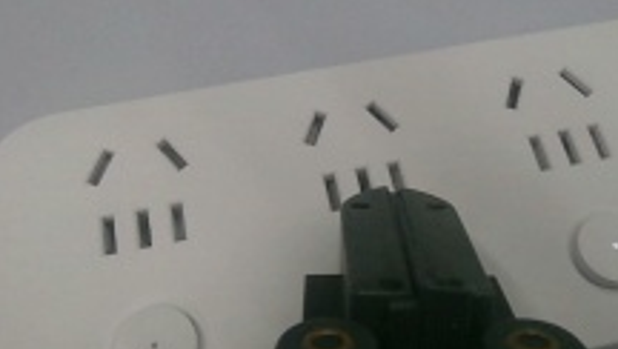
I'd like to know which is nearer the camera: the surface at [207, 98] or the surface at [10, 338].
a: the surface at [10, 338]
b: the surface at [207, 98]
a
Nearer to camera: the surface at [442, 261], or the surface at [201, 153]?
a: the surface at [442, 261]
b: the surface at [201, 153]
a
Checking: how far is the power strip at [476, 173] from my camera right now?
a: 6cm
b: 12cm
b
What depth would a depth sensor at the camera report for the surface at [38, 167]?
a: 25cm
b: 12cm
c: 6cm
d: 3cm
b
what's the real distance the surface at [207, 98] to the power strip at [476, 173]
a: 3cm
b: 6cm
b
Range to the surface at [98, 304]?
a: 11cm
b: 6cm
a
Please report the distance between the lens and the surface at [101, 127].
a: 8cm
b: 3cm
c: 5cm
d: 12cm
d
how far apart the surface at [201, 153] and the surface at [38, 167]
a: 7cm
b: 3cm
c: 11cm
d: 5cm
b
